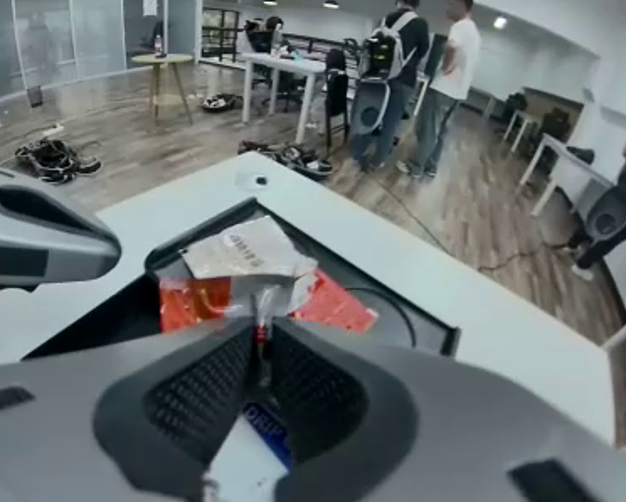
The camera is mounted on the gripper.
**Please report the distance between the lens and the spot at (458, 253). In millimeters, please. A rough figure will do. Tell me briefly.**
1711 millimetres or so.

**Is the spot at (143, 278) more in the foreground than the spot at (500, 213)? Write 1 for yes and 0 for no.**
1

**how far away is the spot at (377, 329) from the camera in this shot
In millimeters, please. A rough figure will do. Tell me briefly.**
209 millimetres or so.

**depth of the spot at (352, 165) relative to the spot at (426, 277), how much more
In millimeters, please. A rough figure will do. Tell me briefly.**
Close to 1884 millimetres.

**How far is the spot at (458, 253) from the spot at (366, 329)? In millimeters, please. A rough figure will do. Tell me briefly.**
Around 1795 millimetres, point to point.

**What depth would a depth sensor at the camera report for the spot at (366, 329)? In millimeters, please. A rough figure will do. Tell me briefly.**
Around 196 millimetres.

